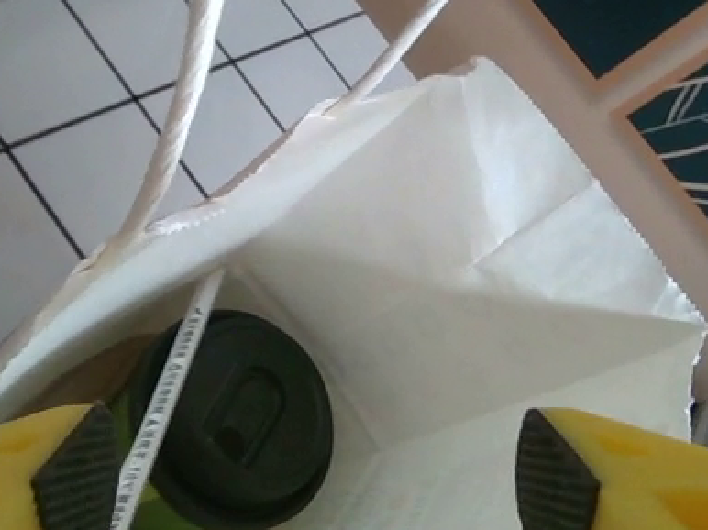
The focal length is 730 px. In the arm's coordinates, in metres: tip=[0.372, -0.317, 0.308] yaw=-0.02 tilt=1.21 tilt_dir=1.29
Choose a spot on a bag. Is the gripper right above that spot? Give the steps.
Bag: pixel (422, 231)
Where the gripper would land: below the image
Gap right in the image ≈ 0.100 m
Gap up in the image ≈ 0.114 m
Image right, in the arm's axes = (cos(yaw), sin(yaw)) = (cos(-0.02), sin(-0.02)) = (1.000, -0.020)
Image up, in the arm's axes = (-sin(yaw), cos(yaw)) = (0.020, 1.000)
Move = gap right · image right + gap up · image up = 0.100 · (1.000, -0.020) + 0.114 · (0.020, 1.000) = (0.102, 0.112) m
Target = tip + move = (0.372, -0.317) + (0.102, 0.112) = (0.474, -0.205) m
Distance to move = √(0.102² + 0.112²) = 0.151 m
Lined up (within 0.02 m)? 0.151 ≥ 0.02, so no
